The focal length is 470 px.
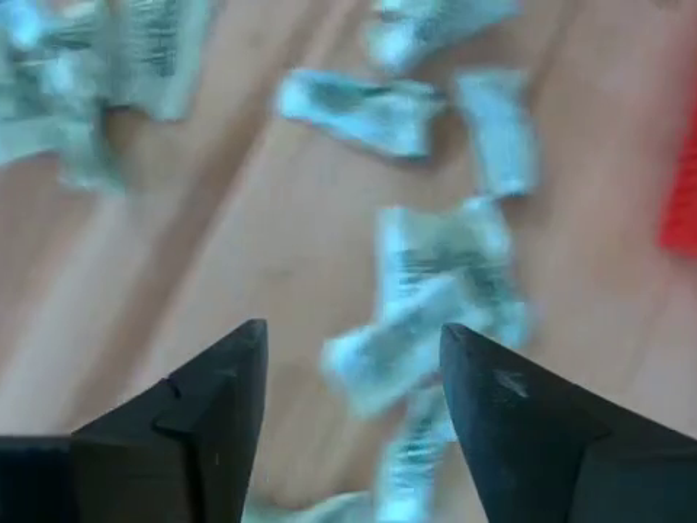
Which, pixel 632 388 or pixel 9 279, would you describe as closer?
pixel 9 279

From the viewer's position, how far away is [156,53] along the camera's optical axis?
0.182 meters

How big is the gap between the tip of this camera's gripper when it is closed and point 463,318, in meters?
0.079

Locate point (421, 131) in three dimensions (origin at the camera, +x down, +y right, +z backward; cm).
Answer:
(-5.1, 2.9, -18.9)

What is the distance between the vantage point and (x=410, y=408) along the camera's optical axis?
0.183 m

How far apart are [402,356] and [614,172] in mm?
122

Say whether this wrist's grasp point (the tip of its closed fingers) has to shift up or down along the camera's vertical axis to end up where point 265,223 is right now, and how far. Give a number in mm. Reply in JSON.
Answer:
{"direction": "up", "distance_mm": 35}

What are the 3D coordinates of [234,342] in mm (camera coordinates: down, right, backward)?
(16, -23, -92)

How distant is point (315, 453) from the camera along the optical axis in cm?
18.0

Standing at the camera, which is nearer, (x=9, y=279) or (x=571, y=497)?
(x=571, y=497)

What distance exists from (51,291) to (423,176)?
0.152 metres

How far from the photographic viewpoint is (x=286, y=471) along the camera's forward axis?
6.99 inches

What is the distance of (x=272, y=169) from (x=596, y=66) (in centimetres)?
14.7

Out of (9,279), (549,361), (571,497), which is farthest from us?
(549,361)

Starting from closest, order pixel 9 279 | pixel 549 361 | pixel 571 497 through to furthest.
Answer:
pixel 571 497
pixel 9 279
pixel 549 361

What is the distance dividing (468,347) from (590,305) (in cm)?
12.9

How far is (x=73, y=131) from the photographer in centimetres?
16.6

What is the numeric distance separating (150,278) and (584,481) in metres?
0.158

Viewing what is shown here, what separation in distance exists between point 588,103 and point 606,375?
11.5cm

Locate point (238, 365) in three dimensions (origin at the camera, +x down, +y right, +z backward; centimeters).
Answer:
(1.8, -1.9, -8.1)

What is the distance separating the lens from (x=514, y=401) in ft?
0.257

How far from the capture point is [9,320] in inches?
6.63

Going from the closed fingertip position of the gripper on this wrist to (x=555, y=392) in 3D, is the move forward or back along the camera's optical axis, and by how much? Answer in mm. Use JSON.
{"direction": "back", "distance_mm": 36}

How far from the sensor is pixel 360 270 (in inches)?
7.41

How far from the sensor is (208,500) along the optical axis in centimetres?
6.6

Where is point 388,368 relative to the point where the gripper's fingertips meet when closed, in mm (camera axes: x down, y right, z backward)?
(19, 12, -65)

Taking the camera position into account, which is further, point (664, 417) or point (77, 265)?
point (664, 417)
